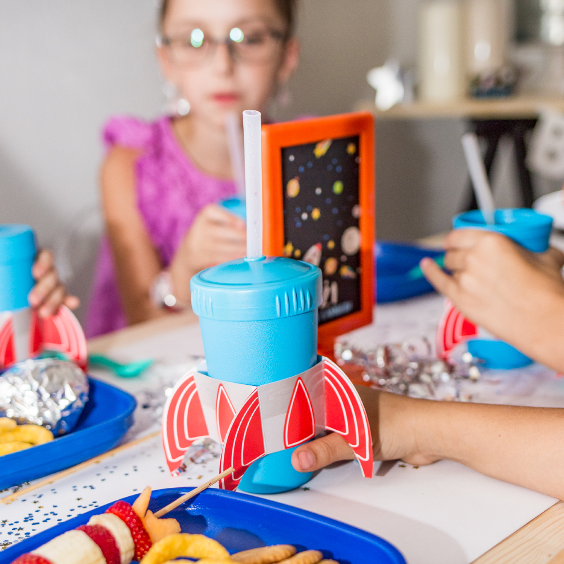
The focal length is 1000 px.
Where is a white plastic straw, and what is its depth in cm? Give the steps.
Pixel: (253, 181)
Edge pixels: (251, 109), (255, 258)
Apparent span = √((255 - 251)² + (258 - 109)²) = 149 px
Real span ≈ 7.6 cm
Distance from the camera = focal length · real span / apparent span = 1000 · 7.6 / 149 = 51.0 cm
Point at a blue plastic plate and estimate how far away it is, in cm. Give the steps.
Pixel: (399, 270)
Edge pixels: (390, 301), (407, 244)
Apparent span = √((407 - 390)² + (301 - 244)²) = 59 px
Real span ≈ 5.6 cm
Distance from the camera = focal length · real span / apparent span = 1000 · 5.6 / 59 = 94.9 cm
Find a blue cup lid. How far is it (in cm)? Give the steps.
Pixel: (256, 289)
Edge pixels: (191, 294), (321, 285)
Apparent span = √((321 - 191)² + (294 - 285)²) = 130 px
Real span ≈ 6.5 cm
Distance from the camera = focal length · real span / apparent span = 1000 · 6.5 / 130 = 50.0 cm
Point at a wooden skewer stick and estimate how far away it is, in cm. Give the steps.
Pixel: (193, 493)
Edge pixels: (155, 516), (234, 468)
Apparent span = √((234 - 155)² + (516 - 468)²) = 92 px
Real span ≈ 4.6 cm
Distance from the camera = focal length · real span / apparent span = 1000 · 4.6 / 92 = 50.0 cm
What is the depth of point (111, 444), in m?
0.597
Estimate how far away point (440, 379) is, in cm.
69.0
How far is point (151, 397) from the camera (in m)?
0.680
